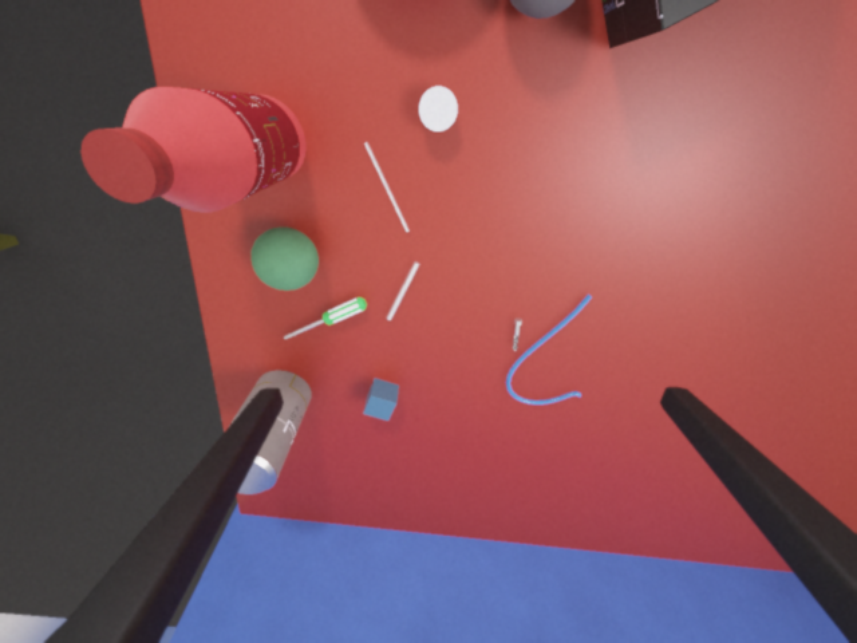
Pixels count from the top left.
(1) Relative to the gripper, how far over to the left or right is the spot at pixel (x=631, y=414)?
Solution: Right: 25.0 cm.
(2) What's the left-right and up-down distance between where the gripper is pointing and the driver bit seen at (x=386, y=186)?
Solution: Left: 5.1 cm / up: 1.7 cm.
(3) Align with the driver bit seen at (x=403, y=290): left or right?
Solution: Left.
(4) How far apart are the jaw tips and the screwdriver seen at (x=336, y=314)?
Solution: 28.7 cm.
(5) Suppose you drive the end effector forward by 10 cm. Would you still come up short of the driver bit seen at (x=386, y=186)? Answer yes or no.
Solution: Yes.
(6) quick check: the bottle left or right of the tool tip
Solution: Left.
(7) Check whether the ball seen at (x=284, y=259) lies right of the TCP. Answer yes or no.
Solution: No.
